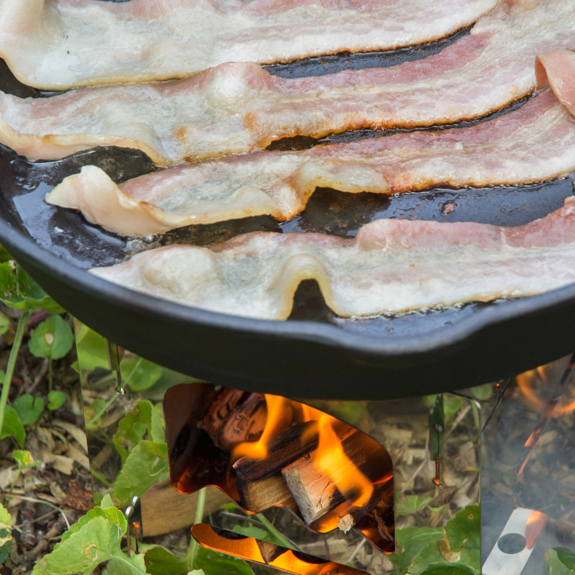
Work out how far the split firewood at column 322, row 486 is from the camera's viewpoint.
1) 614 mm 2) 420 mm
2)
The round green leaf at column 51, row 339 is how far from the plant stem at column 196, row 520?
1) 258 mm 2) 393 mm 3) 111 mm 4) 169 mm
4)
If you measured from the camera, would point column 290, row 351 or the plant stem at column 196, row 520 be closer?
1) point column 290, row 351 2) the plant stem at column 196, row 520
1)
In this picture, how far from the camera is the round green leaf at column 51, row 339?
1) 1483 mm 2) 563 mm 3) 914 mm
2)
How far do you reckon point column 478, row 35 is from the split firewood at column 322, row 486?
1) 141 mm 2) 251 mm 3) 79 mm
2)
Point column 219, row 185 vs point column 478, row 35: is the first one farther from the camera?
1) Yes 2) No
2)
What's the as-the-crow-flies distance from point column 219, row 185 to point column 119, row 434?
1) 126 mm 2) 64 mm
1)
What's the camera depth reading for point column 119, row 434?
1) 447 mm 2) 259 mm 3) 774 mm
1)
